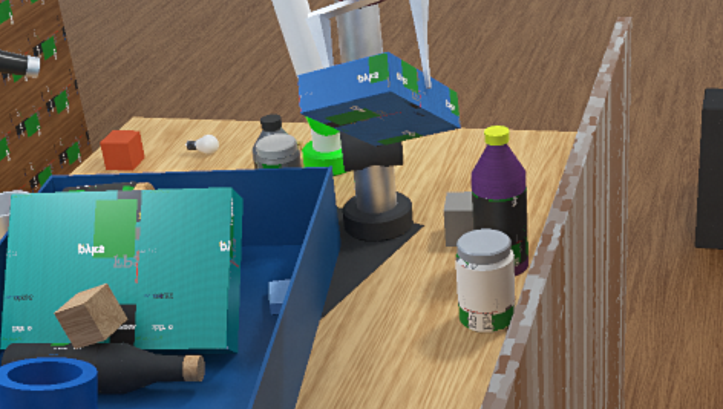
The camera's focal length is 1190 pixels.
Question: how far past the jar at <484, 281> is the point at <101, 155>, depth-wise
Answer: 0.62 meters

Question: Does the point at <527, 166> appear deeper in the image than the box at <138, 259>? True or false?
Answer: true

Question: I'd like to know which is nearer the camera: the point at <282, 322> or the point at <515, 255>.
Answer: the point at <282, 322>

